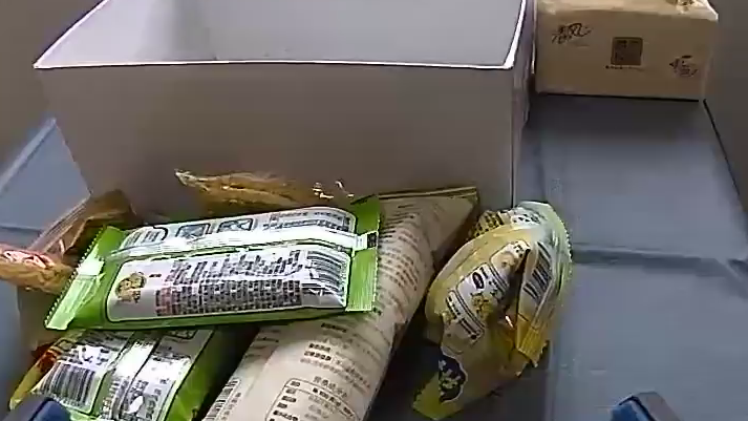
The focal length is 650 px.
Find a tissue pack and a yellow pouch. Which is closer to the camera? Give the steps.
Tissue pack: pixel (625, 36), depth ≈ 41.2 cm
Yellow pouch: pixel (499, 298), depth ≈ 25.9 cm
Compare the depths: 25.9 < 41.2
Answer: yellow pouch
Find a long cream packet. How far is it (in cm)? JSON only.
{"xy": [326, 382], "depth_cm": 24.2}
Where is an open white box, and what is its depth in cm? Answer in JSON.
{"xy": [284, 109], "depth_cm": 32.8}
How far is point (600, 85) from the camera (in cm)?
44.4
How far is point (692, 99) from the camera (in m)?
0.432
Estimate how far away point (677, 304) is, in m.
0.309
